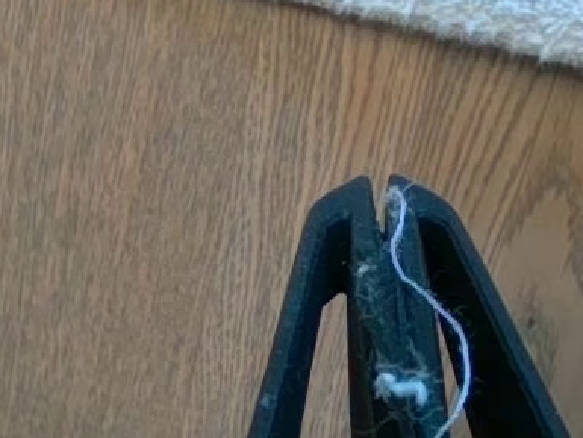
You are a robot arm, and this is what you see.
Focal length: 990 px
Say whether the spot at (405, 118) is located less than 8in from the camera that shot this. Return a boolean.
false
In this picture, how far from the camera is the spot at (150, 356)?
19.3in
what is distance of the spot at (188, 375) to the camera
19.4in
